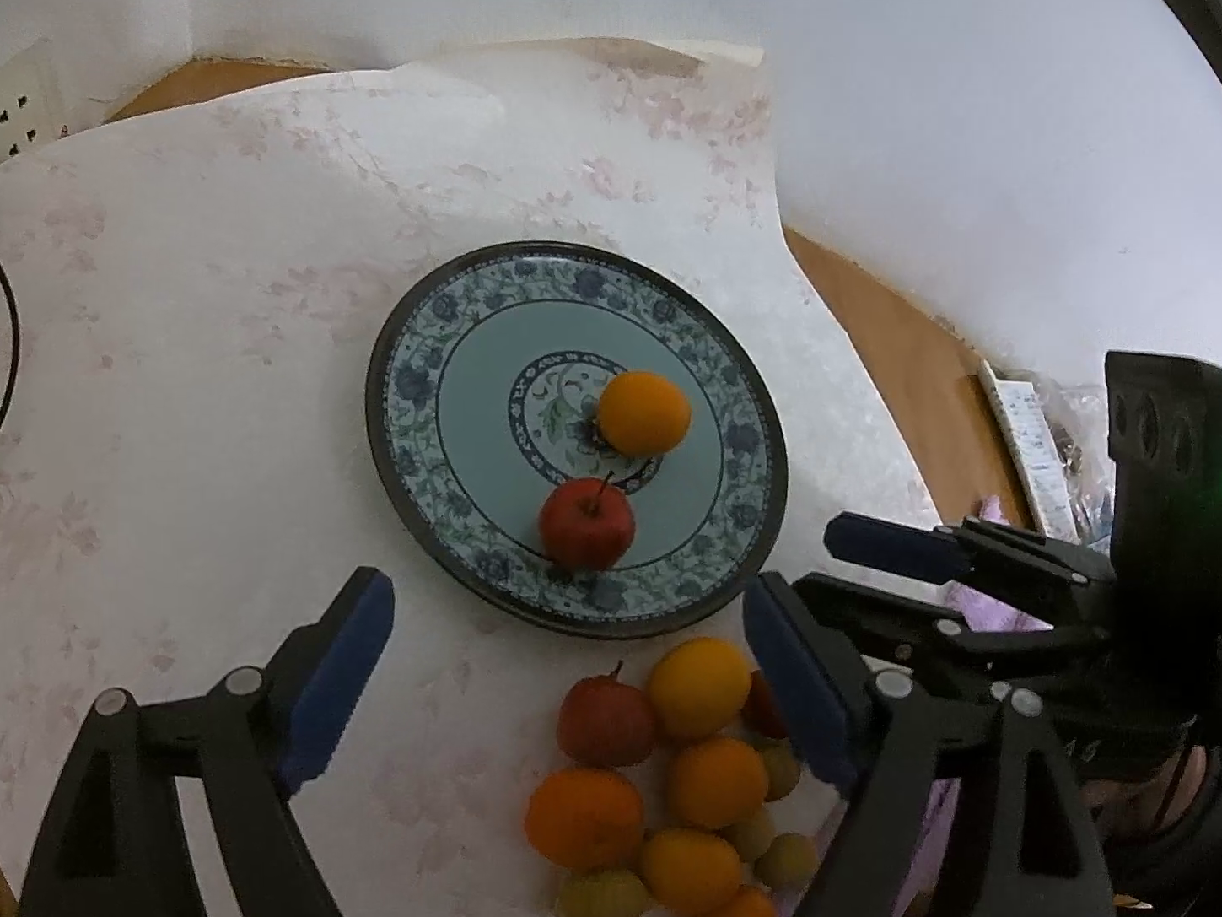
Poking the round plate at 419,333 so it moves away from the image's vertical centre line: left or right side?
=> Right
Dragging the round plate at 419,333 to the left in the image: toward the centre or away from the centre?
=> Away from the centre
